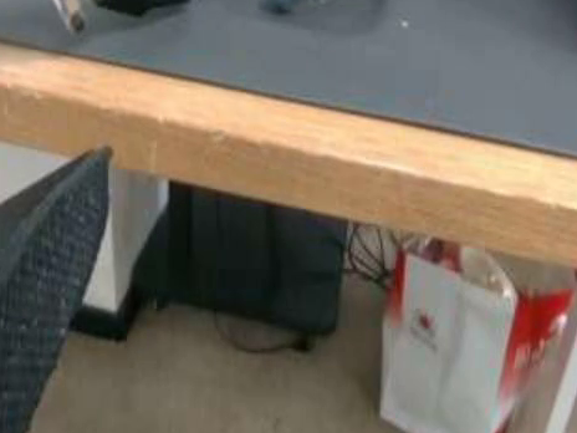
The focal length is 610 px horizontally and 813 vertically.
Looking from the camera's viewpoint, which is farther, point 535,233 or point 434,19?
point 434,19

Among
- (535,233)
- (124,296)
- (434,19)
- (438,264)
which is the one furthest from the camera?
(124,296)

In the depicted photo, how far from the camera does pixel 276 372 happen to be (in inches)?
49.21

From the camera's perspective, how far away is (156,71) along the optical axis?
27.6 cm

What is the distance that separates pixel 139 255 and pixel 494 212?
1.166 m

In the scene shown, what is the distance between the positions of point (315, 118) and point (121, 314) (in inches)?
42.26

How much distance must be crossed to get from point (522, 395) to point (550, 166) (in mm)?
932

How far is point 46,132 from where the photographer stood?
0.853 feet

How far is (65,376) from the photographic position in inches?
47.53

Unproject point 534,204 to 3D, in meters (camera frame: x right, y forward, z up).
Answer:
(0.096, 0.234, 0.003)

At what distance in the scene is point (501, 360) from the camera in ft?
3.335

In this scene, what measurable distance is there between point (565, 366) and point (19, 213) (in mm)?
1032

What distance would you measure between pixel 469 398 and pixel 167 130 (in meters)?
0.944

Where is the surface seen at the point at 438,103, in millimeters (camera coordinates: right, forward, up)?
(70, 278, 39)

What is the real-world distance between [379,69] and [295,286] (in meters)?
1.035

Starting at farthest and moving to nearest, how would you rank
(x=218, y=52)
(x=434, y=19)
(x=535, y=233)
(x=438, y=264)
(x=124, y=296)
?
1. (x=124, y=296)
2. (x=438, y=264)
3. (x=434, y=19)
4. (x=218, y=52)
5. (x=535, y=233)

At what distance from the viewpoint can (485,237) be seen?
9.56 inches

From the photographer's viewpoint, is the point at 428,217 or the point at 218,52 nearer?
the point at 428,217

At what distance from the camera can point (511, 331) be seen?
3.257 feet

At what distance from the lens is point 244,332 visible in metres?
1.309

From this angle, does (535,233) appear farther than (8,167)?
No

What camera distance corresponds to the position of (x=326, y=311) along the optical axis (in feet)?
4.205

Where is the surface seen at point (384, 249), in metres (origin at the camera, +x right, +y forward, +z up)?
(0.247, 1.542, -0.063)
